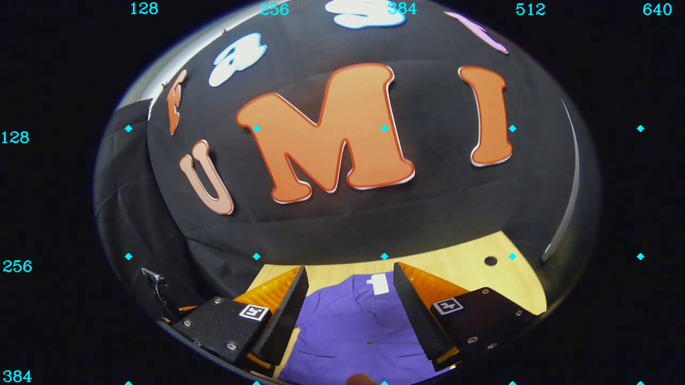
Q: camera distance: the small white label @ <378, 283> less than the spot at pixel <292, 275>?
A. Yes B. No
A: B
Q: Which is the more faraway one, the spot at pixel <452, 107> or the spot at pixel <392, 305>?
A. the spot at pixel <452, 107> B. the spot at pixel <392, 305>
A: B
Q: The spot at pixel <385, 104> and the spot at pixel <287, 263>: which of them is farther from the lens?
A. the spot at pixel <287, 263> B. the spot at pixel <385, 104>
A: A
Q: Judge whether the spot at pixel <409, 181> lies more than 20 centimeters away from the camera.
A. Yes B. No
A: A
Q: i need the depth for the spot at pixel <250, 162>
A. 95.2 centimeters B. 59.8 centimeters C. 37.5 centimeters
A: C
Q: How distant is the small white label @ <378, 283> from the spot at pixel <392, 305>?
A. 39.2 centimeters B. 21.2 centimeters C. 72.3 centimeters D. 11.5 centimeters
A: D
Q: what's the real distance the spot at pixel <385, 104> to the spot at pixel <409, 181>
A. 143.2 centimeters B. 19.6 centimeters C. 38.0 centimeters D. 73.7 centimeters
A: B
